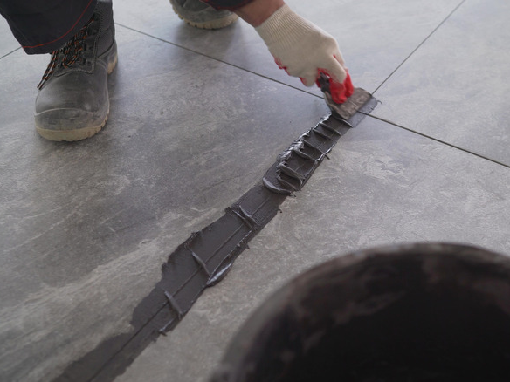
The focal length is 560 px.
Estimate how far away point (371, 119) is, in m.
1.009
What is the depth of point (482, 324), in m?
0.513
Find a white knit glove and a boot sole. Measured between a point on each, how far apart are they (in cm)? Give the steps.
White knit glove: pixel (301, 47), depth ≈ 92.5 cm
Boot sole: pixel (80, 131), depth ≈ 97.3 cm
Offset in the image plane ≈ 40.4 cm
Depth offset = 97.3 − 92.5 = 4.8 cm
Distance = √(offset in the image plane² + depth offset²) = √(40.4² + 4.8²) = 40.7 cm
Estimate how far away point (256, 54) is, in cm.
117.1
